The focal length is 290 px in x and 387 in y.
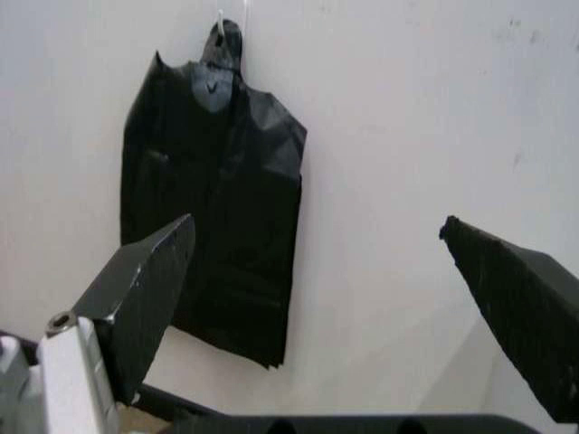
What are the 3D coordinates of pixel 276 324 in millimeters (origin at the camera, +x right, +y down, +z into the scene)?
(-17, 132, 498)

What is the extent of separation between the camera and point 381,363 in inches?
20.57

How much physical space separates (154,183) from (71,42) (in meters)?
0.252

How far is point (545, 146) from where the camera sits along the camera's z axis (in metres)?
0.413

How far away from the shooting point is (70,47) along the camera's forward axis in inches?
20.69

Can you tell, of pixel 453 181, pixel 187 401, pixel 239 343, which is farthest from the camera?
pixel 187 401

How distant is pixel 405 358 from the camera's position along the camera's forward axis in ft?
1.680

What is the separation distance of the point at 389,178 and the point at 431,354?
24.1cm

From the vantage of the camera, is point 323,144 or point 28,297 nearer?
point 323,144

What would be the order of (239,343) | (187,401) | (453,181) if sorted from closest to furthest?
(453,181) < (239,343) < (187,401)

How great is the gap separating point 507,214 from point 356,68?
279 mm

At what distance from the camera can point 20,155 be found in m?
0.590

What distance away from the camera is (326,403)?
1.835 ft

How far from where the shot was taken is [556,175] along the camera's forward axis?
0.417 m

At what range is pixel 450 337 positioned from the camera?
19.28 inches

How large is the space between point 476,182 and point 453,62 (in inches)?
5.34

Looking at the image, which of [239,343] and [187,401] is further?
[187,401]

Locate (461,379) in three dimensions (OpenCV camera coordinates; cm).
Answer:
(29.8, 20.4, 49.9)

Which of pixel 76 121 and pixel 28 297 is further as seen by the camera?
pixel 28 297

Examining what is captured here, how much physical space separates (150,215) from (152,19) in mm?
247

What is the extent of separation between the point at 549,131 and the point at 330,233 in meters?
0.326

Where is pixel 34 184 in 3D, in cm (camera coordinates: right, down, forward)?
(-51.3, -5.3, 59.7)

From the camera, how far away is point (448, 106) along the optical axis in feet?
1.407
